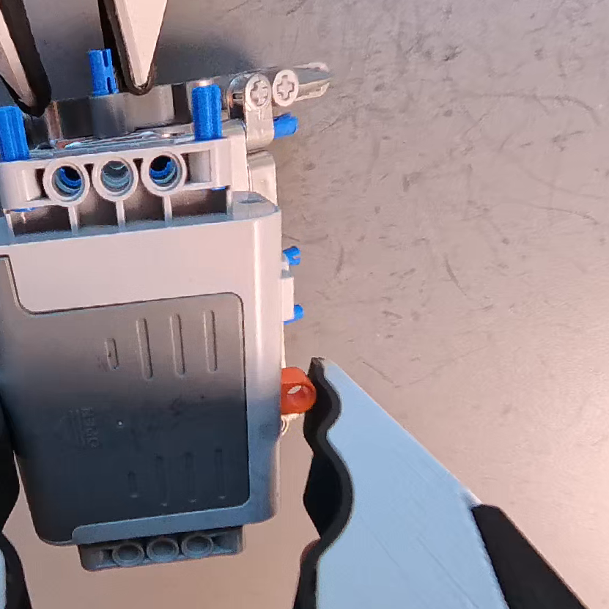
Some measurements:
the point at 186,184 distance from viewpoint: 4.0 inches
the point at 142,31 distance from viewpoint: 5.0 inches
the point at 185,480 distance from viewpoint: 4.5 inches
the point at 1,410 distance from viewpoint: 4.1 inches
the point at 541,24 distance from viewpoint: 7.4 inches
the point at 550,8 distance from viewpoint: 7.4 inches
